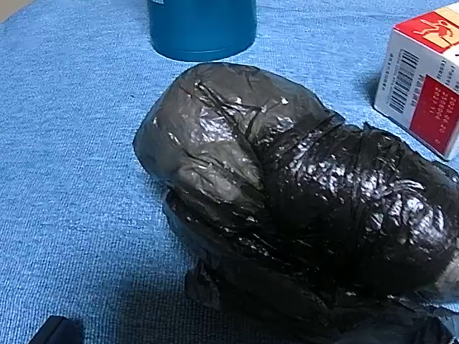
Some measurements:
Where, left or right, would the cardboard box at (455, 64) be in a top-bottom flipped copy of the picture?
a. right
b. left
a

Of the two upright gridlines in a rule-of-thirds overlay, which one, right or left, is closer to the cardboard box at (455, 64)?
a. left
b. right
b

